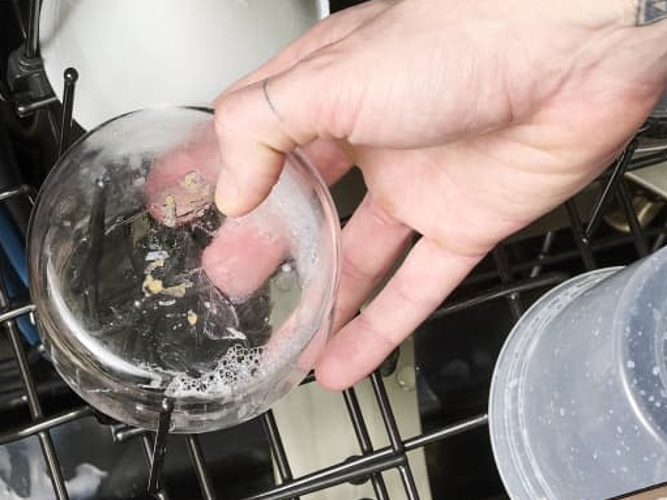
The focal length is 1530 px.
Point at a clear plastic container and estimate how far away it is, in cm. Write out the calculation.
Position in the image: (178, 276)
Edge pixels: (55, 166), (300, 380)
Size in pixels = sqrt((300 - 55)**2 + (380 - 166)**2) = 325 px
Physical size ~ 10.7 cm
Depth = focal length * physical size / size in pixels = 1530 * 10.7 / 325 = 50.4 cm
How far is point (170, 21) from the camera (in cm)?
53.2
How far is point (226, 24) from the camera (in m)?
0.539
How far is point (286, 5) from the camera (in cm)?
55.1
